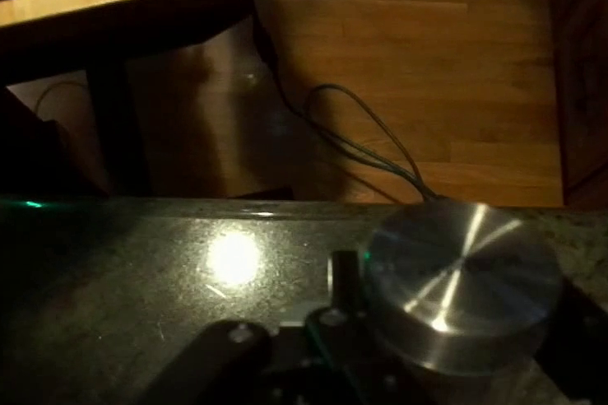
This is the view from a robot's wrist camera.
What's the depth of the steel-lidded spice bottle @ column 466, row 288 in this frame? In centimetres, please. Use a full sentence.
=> Seen from the camera, the steel-lidded spice bottle @ column 466, row 288 lies at a depth of 13.2 centimetres.
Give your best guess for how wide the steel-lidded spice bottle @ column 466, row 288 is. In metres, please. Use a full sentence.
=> Edge to edge, the steel-lidded spice bottle @ column 466, row 288 spans 0.044 metres.
